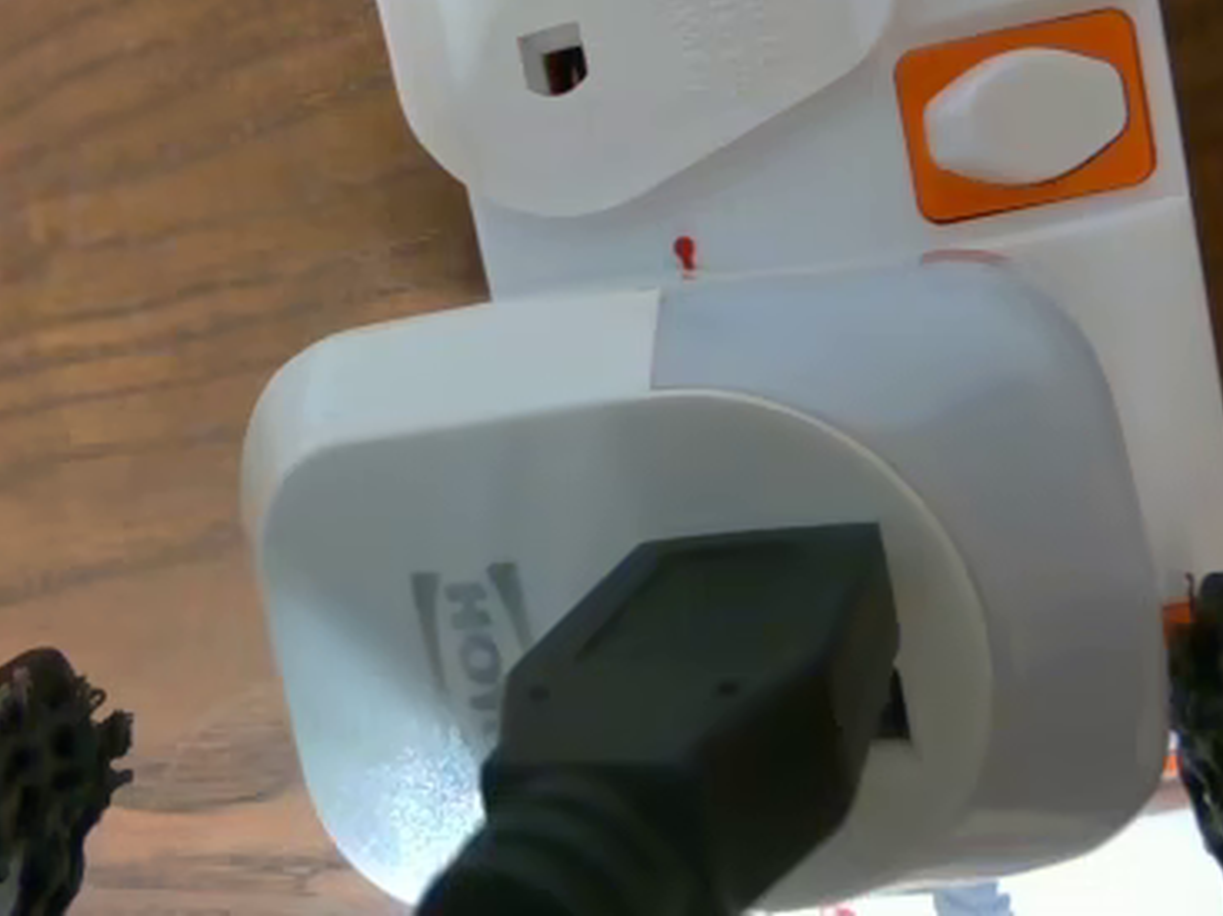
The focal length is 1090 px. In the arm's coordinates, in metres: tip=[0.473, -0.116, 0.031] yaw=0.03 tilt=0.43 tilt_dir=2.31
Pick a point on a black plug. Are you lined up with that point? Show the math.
Black plug: pixel (694, 697)
Going straight down, the gripper lands at: (590, 707)
Error right in the image ≈ 0.018 m
Error up in the image ≈ 0.023 m
Image right, in the arm's axes = (cos(yaw), sin(yaw)) = (cos(0.03), sin(0.03)) = (1.000, 0.030)
Image up, in the arm's axes = (-sin(yaw), cos(yaw)) = (-0.030, 1.000)
Move = error right × image right + error up × image up = 0.018 × (1.000, 0.030) + 0.023 × (-0.030, 1.000) = (0.017, 0.024) m
Goal = tip + move = (0.473, -0.116) + (0.017, 0.024) = (0.490, -0.092) m
Length of the move = √(0.017² + 0.024²) = 0.029 m
Lined up (within 0.02 m)? 0.029 ≥ 0.02, so no
